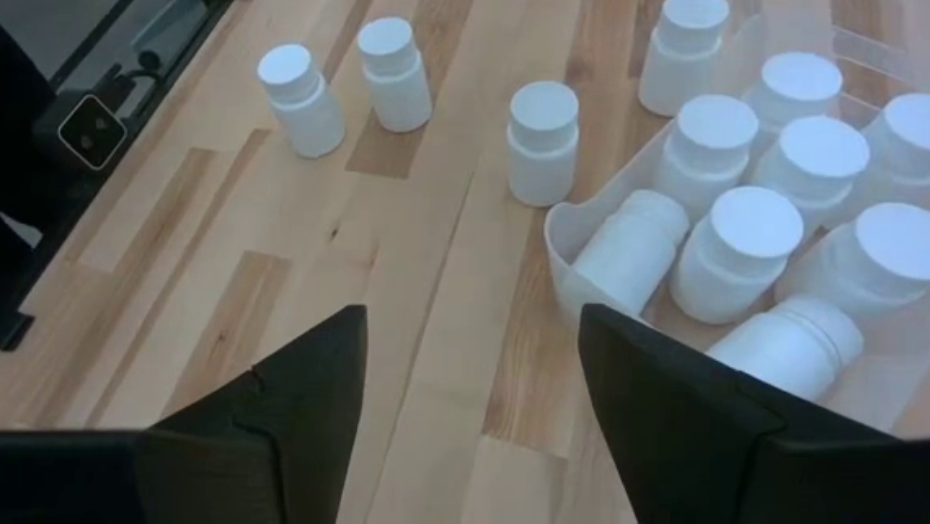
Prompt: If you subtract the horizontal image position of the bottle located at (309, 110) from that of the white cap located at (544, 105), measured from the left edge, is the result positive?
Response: yes

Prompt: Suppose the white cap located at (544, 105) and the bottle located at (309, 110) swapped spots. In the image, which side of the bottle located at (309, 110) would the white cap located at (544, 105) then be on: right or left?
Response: left

